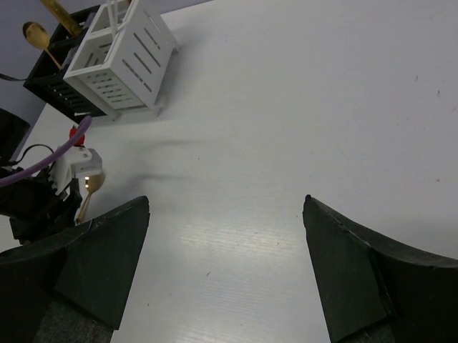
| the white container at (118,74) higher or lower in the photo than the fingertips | higher |
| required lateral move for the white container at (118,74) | left |
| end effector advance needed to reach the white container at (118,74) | 0.323 metres |
